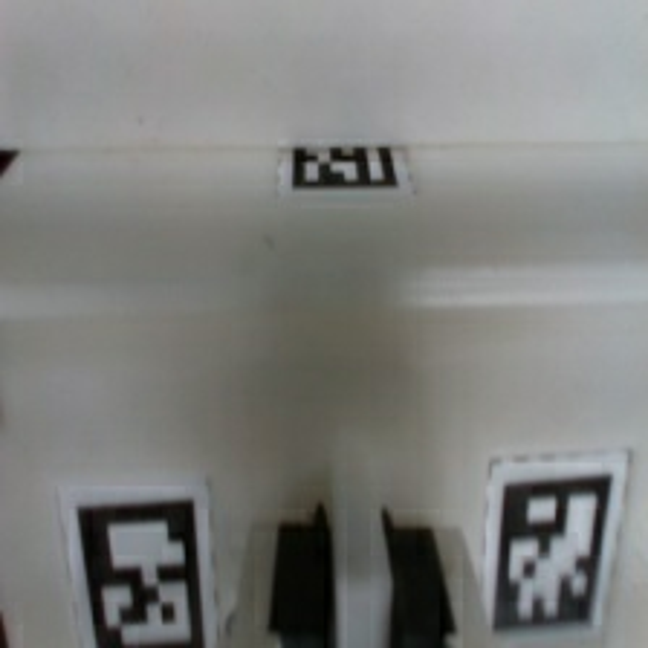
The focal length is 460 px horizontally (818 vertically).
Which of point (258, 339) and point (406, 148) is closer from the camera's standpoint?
point (258, 339)

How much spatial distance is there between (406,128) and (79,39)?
2.52 inches

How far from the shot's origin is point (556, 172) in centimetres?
9.0

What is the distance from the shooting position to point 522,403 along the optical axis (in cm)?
7.9

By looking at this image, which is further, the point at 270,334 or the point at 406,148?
the point at 406,148

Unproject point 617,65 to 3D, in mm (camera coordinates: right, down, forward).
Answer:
(58, -29, 91)

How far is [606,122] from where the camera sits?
3.73 inches

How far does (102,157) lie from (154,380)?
0.106 ft

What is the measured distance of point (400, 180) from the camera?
0.285 feet

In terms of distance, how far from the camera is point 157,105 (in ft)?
0.30

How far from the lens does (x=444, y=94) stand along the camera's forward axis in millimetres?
92

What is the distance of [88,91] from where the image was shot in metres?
0.09

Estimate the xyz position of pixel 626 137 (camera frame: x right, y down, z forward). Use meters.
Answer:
(0.062, -0.021, 0.096)

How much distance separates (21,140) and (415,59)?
0.257ft

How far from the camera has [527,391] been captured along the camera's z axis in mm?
79

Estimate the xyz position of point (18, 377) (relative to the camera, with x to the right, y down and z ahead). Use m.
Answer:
(-0.049, 0.005, 0.073)

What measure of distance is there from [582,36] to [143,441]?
92mm

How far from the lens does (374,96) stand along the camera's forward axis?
92 millimetres

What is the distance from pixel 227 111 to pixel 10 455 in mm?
51
